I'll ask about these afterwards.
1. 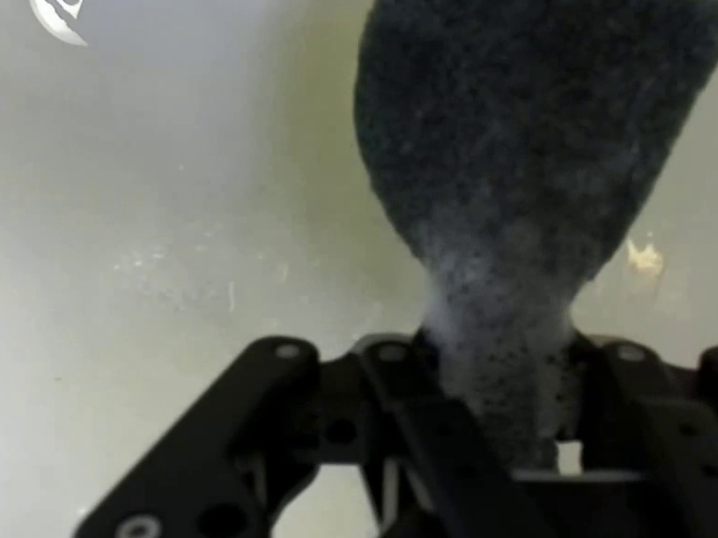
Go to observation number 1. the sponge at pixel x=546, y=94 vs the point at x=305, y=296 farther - the point at x=305, y=296
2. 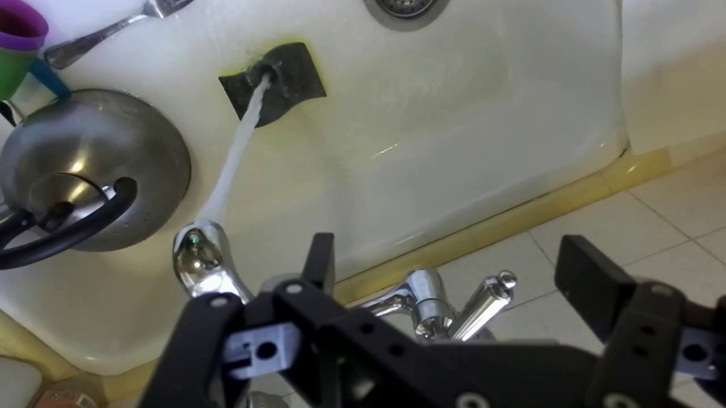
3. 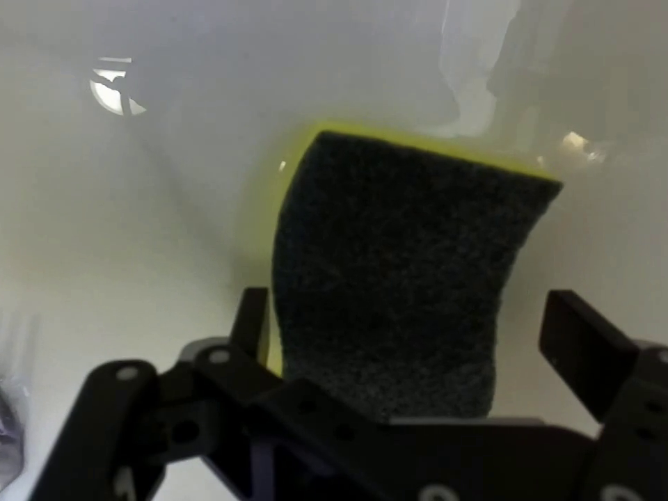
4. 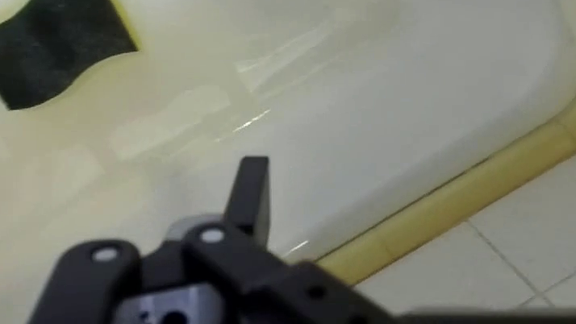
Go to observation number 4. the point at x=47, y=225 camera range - 54 centimeters
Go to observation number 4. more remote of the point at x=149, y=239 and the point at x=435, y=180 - the point at x=149, y=239
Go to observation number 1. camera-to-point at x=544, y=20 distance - 11 centimeters
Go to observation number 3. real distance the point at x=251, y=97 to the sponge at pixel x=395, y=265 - 7 centimeters
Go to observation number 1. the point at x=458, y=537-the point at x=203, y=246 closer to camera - the point at x=458, y=537
